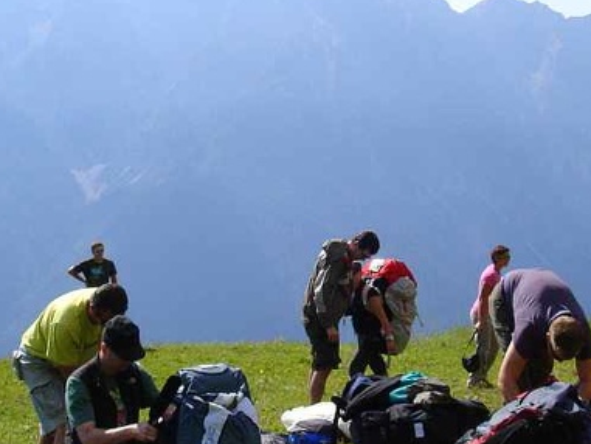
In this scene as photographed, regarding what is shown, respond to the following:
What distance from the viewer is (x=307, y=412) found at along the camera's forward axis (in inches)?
479

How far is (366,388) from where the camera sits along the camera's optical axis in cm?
1052

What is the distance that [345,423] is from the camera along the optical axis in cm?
1157

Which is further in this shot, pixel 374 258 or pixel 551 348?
pixel 374 258

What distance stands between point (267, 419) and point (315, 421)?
215cm

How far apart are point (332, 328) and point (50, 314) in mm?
4121

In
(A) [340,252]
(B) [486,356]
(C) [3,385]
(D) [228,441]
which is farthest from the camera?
(C) [3,385]

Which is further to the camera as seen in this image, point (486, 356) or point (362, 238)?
point (486, 356)

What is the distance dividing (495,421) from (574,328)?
115 centimetres

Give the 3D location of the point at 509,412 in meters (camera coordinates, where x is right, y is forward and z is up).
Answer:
(1.99, 9.02, -1.77)

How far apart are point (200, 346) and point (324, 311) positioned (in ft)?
42.9

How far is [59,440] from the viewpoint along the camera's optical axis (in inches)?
384

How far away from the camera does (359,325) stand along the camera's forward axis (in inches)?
503

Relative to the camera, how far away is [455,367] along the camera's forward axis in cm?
1939

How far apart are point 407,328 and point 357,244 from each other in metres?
1.31

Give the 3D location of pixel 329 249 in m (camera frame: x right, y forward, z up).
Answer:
(0.45, 12.66, -0.36)

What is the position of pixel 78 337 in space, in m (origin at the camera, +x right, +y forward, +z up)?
(-2.10, 9.52, -1.12)

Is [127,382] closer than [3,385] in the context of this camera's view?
Yes

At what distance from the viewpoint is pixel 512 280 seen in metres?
10.5

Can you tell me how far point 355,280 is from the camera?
1270 cm

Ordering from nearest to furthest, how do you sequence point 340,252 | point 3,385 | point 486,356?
point 340,252 < point 486,356 < point 3,385

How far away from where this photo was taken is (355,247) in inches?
511

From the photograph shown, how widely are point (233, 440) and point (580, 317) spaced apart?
3.78 metres
